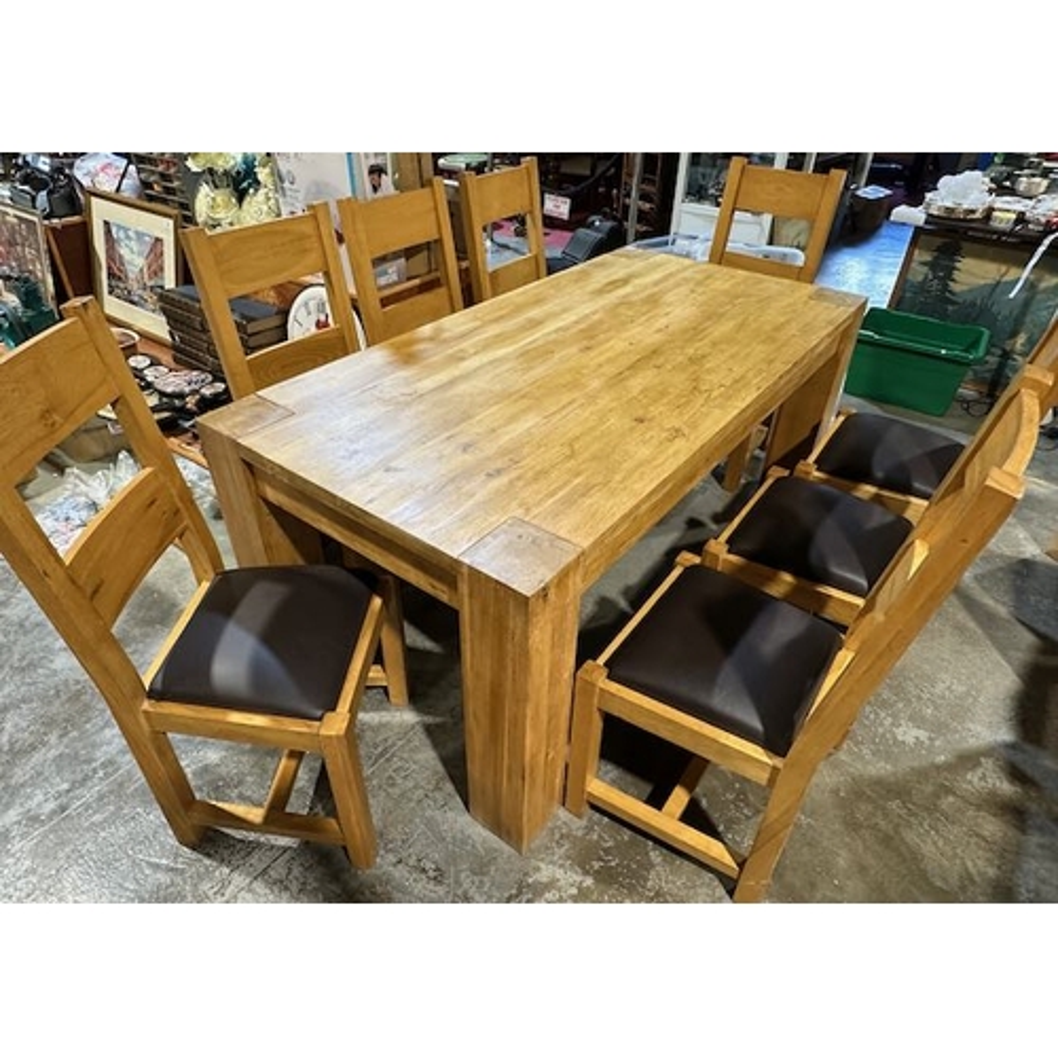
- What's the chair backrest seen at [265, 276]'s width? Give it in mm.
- 406 mm.
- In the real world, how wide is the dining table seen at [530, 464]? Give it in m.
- 1.09 m.
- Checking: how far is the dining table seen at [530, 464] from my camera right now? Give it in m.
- 1.85 m.
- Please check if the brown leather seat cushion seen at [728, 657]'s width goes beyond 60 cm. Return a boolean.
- False
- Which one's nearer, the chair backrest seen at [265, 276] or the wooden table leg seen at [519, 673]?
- The wooden table leg.
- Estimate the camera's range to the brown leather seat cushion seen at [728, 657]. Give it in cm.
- 184 cm.
